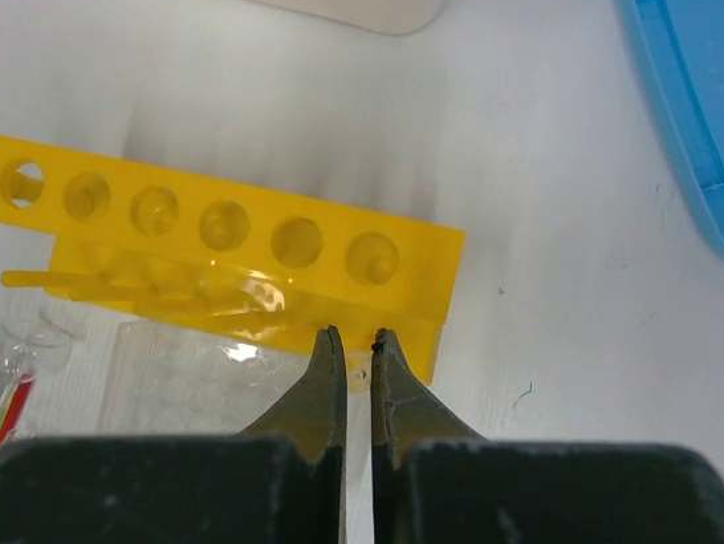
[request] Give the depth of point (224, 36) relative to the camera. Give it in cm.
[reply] approx. 31.9 cm
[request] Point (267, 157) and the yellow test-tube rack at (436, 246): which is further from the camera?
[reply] point (267, 157)
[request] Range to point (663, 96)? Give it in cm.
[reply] approx. 28.1 cm
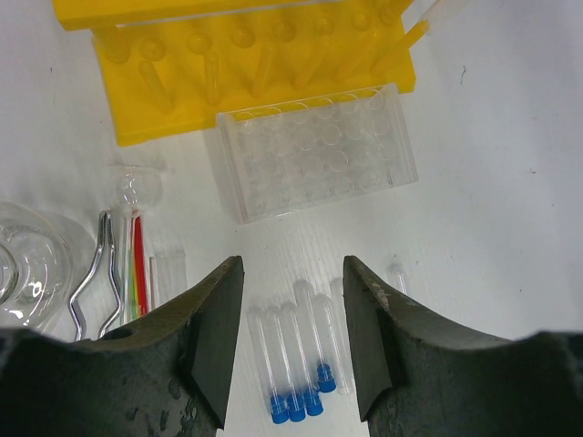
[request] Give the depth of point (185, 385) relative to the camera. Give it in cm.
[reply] approx. 7.1 cm
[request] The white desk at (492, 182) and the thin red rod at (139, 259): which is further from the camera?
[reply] the white desk
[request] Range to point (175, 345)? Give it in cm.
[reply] approx. 6.7 cm
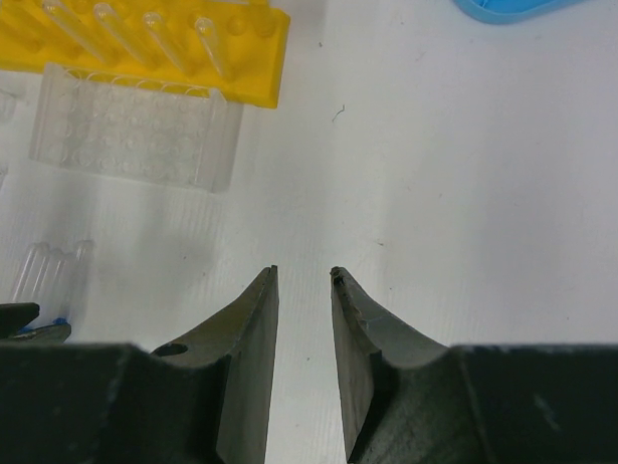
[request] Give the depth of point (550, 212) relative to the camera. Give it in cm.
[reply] approx. 31.5 cm
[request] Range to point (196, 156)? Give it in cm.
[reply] approx. 31.9 cm
